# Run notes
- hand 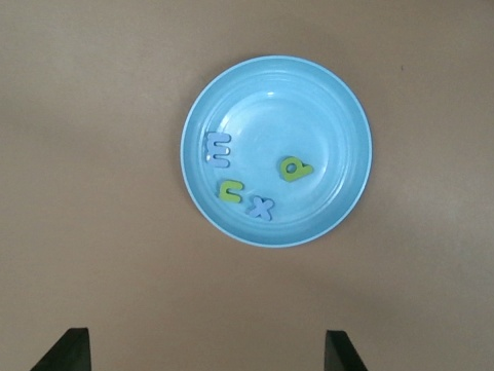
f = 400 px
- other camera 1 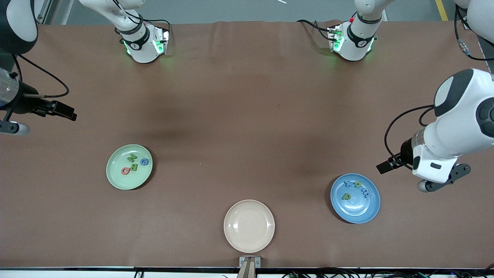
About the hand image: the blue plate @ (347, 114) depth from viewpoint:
423 mm.
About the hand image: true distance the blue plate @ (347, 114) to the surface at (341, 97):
18 mm.
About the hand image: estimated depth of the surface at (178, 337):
471 mm.
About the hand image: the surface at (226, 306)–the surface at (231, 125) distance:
211 mm.
